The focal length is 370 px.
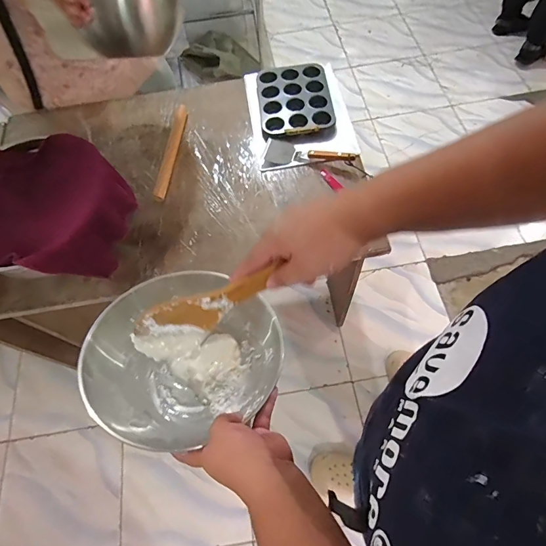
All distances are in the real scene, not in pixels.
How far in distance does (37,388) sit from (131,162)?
93.4 cm

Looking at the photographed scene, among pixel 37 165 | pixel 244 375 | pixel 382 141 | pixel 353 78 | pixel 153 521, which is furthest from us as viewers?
pixel 353 78

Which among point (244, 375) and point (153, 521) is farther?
point (153, 521)

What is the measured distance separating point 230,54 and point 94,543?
2.115 m

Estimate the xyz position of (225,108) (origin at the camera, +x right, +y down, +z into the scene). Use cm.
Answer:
(-13.0, -45.0, 100.5)

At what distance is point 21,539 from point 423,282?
153.5cm

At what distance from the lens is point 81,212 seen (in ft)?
2.178

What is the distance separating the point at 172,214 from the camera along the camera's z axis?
0.864 metres

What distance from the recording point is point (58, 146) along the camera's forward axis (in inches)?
28.30

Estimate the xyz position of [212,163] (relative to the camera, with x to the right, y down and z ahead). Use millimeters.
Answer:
(-151, -276, 922)

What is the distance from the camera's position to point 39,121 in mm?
1011

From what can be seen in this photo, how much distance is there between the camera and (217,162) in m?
0.924

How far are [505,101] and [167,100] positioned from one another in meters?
1.504

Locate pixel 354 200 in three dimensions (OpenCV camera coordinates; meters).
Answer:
(0.064, -0.057, 0.286)

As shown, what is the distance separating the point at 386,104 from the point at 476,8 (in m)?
0.881

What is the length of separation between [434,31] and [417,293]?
1530mm

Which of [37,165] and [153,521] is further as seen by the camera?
[153,521]

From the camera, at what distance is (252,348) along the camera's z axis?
52.9 centimetres

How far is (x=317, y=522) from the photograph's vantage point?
31.2cm

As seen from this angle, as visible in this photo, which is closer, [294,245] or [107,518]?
[294,245]

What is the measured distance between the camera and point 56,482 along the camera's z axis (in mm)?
1177

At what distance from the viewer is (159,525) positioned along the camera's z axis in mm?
1110

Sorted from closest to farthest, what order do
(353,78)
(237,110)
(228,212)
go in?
(228,212), (237,110), (353,78)
